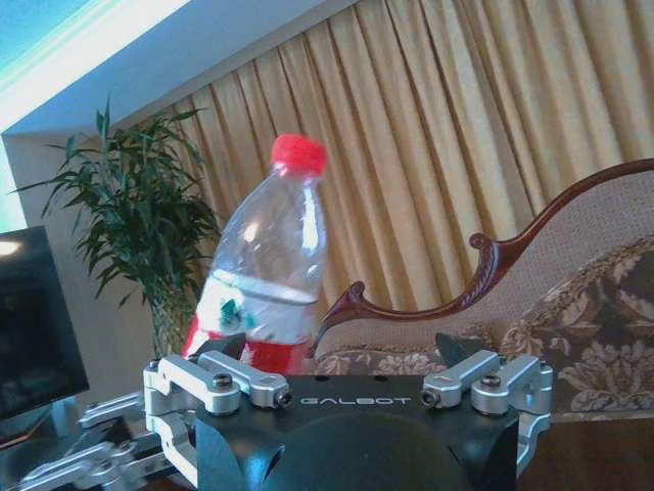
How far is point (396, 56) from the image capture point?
2.158m

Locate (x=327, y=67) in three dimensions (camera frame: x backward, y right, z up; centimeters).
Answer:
(-232.4, 2.6, 105.8)

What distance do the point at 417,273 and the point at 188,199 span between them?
1311mm

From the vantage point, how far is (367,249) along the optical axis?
2348 millimetres

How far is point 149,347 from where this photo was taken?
285.5 centimetres

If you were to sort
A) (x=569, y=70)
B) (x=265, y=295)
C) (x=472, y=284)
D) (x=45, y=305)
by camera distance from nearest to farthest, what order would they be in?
(x=265, y=295) → (x=472, y=284) → (x=569, y=70) → (x=45, y=305)

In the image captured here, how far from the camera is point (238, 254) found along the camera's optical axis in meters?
0.216

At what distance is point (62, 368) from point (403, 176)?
7.011ft

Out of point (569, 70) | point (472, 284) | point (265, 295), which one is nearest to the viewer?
point (265, 295)

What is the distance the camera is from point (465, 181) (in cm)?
205.2

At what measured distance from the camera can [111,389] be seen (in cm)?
254.8

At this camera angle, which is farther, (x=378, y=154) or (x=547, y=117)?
(x=378, y=154)

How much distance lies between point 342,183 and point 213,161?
0.958 metres

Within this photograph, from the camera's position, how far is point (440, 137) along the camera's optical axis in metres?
2.090

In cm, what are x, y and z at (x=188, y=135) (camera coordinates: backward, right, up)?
(-275.9, -93.0, 78.2)

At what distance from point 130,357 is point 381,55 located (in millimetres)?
2504

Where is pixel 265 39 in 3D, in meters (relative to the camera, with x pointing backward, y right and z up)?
(-2.280, -0.332, 1.199)

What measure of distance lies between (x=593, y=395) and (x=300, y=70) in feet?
7.052

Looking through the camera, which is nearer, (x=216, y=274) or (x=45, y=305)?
(x=216, y=274)

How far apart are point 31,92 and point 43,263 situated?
94.2cm

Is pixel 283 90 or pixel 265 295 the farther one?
pixel 283 90

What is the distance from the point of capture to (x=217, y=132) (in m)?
2.684

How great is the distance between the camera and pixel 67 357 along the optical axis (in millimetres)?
2174
